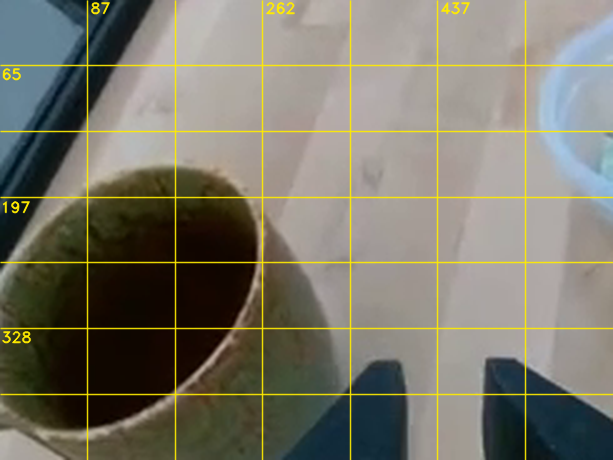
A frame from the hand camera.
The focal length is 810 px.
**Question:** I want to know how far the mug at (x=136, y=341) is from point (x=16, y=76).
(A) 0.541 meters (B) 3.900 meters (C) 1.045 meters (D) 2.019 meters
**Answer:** D

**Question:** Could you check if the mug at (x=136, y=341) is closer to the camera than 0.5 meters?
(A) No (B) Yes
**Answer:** B

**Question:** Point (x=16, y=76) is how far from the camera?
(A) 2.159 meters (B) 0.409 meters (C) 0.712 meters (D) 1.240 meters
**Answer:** A

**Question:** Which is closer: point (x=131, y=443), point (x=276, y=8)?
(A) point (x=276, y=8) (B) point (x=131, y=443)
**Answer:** B

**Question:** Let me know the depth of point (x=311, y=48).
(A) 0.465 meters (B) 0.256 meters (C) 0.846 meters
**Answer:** A

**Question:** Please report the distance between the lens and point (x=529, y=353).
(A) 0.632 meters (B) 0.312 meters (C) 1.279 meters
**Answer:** B

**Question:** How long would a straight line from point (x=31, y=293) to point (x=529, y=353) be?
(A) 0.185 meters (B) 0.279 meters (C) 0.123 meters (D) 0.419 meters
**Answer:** A

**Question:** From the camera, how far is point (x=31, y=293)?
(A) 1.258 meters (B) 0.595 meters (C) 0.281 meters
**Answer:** C

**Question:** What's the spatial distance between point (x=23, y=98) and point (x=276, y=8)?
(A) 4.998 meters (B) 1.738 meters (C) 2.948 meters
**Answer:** B

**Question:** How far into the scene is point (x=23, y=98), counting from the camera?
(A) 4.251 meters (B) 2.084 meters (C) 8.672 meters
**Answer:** B

